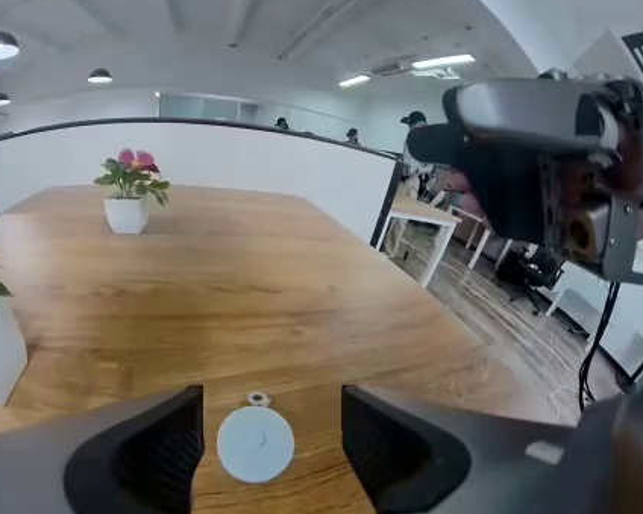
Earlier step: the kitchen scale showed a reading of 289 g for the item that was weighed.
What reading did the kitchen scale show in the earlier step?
289 g
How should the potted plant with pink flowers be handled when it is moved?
Hold the pot and keep it upright.
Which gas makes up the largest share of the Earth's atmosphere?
Nitrogen
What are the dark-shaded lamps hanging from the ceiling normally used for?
They are normally used to light the room.
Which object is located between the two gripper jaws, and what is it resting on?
A round white disc-shaped object is resting on the wooden table between the jaws.
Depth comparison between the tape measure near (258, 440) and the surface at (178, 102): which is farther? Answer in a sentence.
Of the tape measure near (258, 440) and the surface at (178, 102), the more distant from the viewpoint is the surface at (178, 102).
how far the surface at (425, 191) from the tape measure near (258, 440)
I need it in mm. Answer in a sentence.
Measured point to point, the surface at (425, 191) and the tape measure near (258, 440) are 2694 mm apart.
